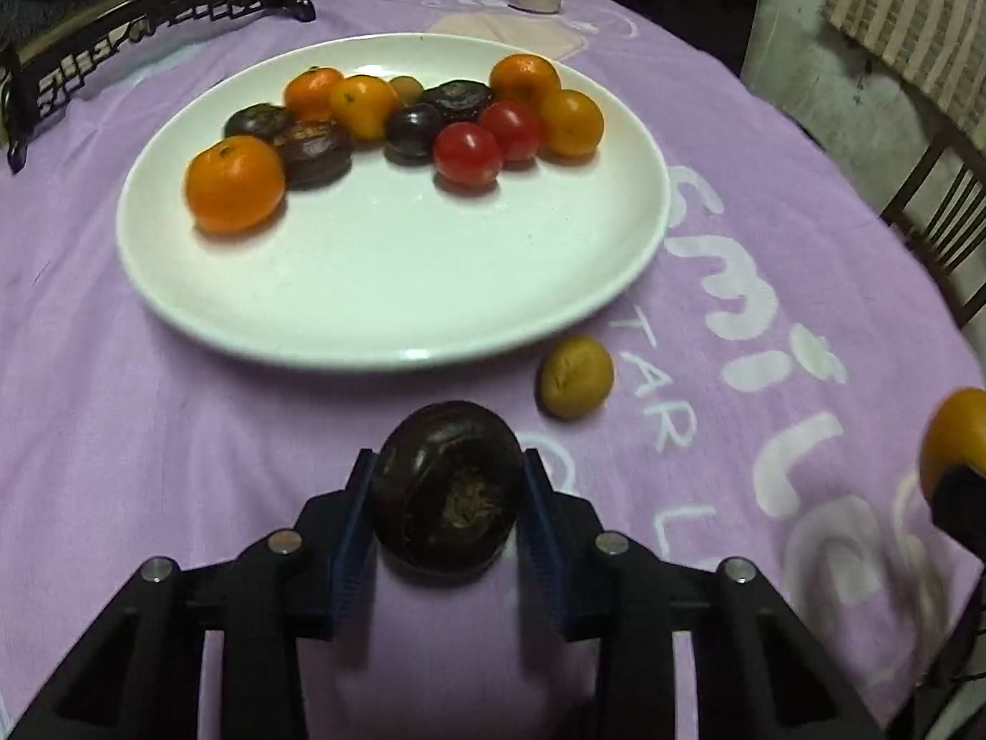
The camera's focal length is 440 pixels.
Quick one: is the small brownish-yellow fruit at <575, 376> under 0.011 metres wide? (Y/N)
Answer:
N.
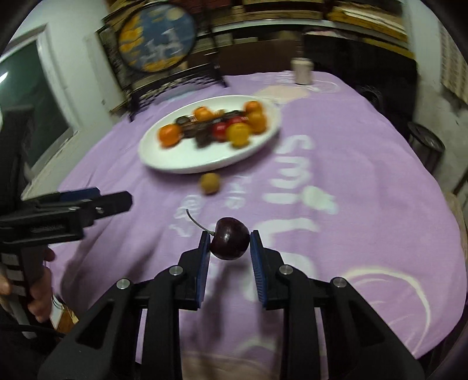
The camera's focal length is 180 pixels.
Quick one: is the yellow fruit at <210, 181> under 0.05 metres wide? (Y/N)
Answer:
Y.
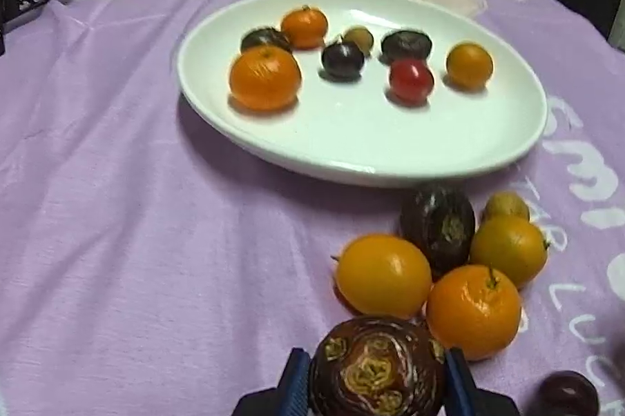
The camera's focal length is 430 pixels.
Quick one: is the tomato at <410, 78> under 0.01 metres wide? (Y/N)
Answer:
N.
